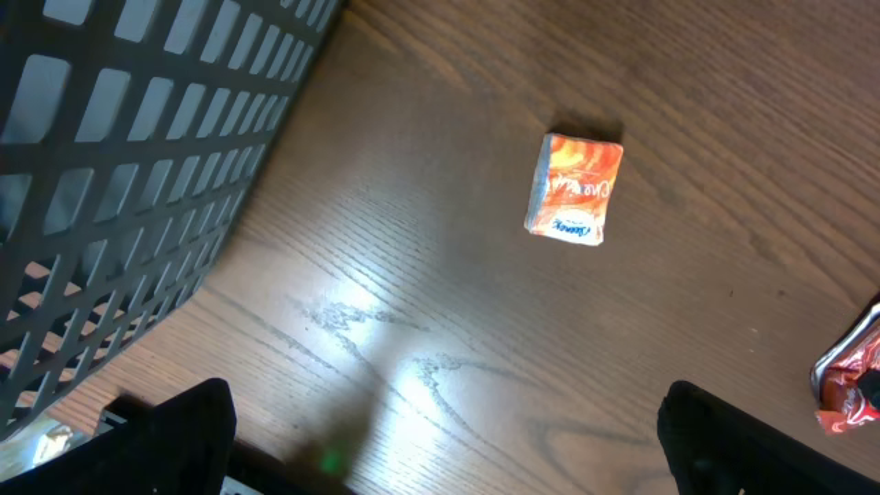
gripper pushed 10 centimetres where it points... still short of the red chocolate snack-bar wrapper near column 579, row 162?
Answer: yep
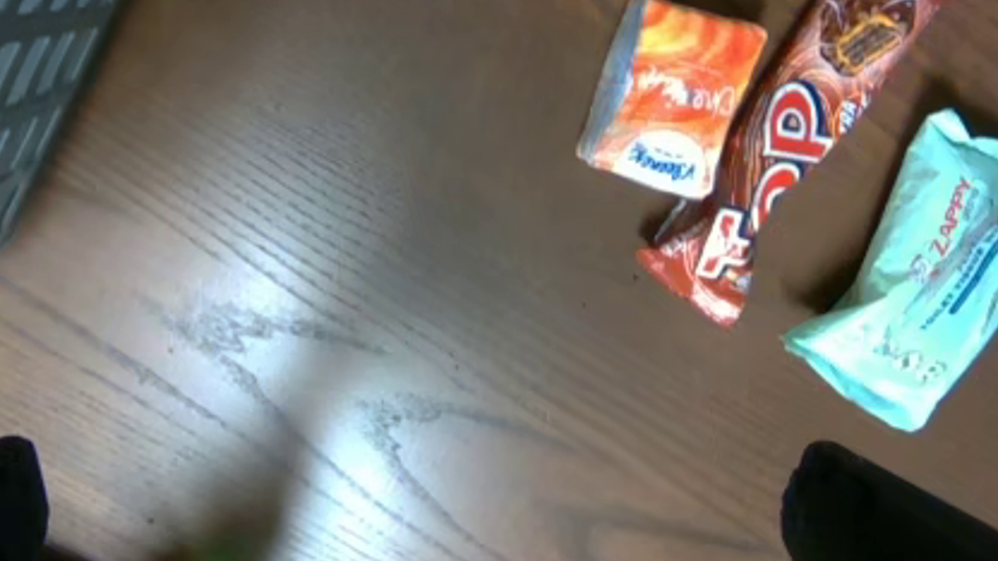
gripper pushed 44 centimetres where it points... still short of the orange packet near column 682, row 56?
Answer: nope
